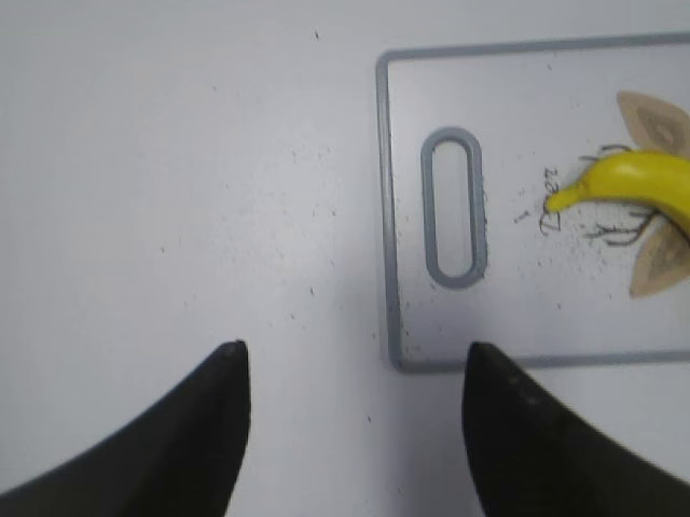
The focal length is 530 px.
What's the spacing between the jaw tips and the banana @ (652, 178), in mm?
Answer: 282
